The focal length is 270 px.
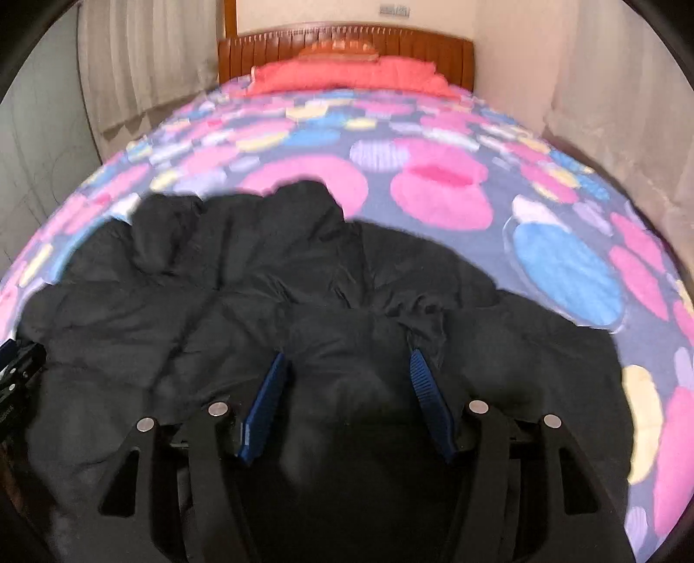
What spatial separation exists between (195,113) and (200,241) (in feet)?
3.150

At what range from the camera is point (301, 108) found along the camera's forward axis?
1.836ft

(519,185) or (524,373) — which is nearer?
(524,373)

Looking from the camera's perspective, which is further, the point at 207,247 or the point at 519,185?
the point at 519,185

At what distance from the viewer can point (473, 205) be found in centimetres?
25.7

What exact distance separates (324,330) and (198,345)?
0.071 meters

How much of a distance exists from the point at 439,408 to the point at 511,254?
0.190 meters

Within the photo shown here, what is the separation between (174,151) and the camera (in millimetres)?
409

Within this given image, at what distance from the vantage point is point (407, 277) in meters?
0.153

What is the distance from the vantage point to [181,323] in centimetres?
13.3

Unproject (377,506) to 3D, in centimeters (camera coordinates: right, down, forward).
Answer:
(1.0, 8.2, 7.7)

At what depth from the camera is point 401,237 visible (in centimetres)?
17.4

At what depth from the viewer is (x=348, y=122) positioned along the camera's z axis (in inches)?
17.32

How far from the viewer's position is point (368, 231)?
176 millimetres

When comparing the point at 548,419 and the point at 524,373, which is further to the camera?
the point at 524,373

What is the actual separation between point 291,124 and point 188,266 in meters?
0.429

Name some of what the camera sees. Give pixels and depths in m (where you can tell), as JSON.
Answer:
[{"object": "coral pillow", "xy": [347, 73], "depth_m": 0.794}, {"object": "wooden headboard", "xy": [347, 40]}, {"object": "wall", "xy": [522, 65]}]

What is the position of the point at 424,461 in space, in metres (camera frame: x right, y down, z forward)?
(0.030, 0.070, 0.090)
